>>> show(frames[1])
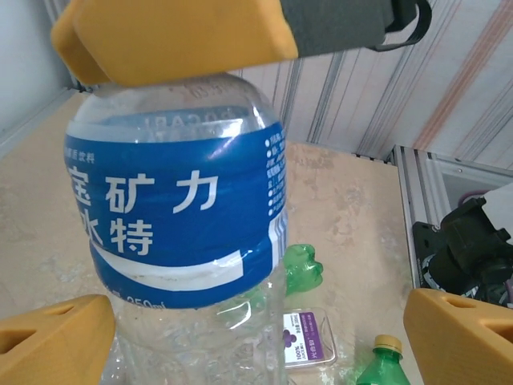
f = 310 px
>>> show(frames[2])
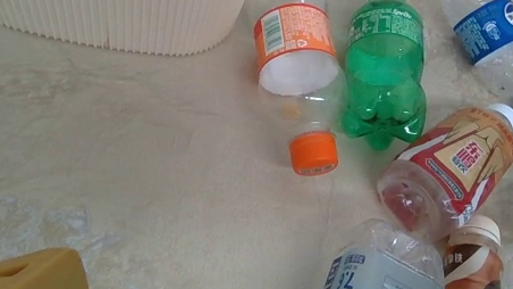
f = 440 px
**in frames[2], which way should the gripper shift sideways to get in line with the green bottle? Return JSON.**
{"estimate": "right"}

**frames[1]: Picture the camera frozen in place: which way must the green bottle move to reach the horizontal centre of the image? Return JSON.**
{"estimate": "left"}

